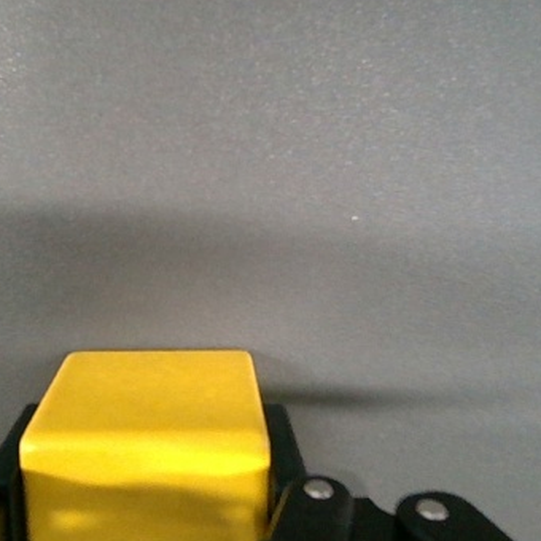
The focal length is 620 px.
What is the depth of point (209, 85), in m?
0.160
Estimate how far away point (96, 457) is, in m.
0.120
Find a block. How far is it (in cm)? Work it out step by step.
Location: (142, 425)
Edge pixels: (23, 478), (271, 478)
Size in pixels = 271 - 23 = 248 px
Physical size ≈ 4.9 cm
Depth = focal length · physical size / size in pixels = 620 · 4.9 / 248 = 12.2 cm
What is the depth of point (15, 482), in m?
0.126
